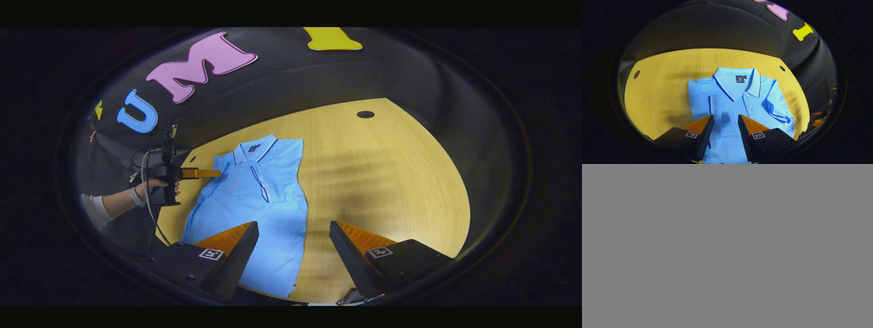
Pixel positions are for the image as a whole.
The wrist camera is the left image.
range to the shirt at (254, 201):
351 mm
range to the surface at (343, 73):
394 mm
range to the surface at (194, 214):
417 mm
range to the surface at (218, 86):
424 mm
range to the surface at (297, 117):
547 mm
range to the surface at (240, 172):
433 mm
